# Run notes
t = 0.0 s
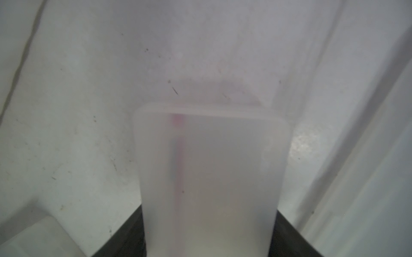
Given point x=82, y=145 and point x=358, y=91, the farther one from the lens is point x=82, y=145.
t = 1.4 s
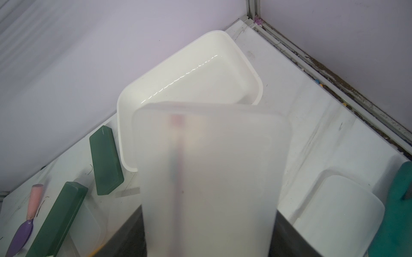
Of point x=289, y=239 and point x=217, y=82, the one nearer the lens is point x=289, y=239.
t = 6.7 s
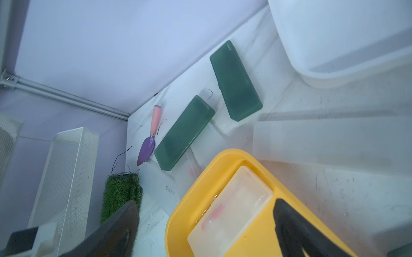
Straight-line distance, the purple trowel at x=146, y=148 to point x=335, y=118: 0.515 m.
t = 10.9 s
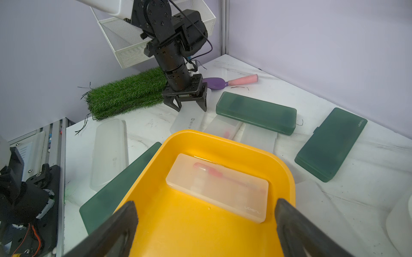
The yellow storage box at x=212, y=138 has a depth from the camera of 0.301 m.
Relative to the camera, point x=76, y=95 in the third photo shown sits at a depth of 0.567 m.
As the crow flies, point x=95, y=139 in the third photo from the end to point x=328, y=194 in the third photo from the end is 0.609 m.
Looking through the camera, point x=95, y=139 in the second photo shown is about 0.466 m away.
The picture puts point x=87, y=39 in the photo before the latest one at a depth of 0.398 m.
